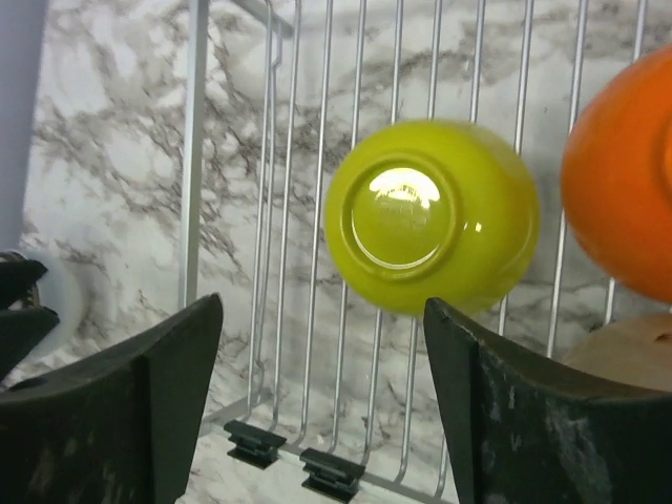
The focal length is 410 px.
(1) To get the glossy orange bowl @ <616, 163> over to the round lime-yellow bowl @ <433, 204>, would it have to go right or left in the image?
[A] left
[B] right
Solution: [A]
(2) Is a 0.9 inches forward movement of the gripper going to undershoot the glossy orange bowl @ <616, 163> with the fingertips?
[A] No
[B] Yes
Solution: [B]
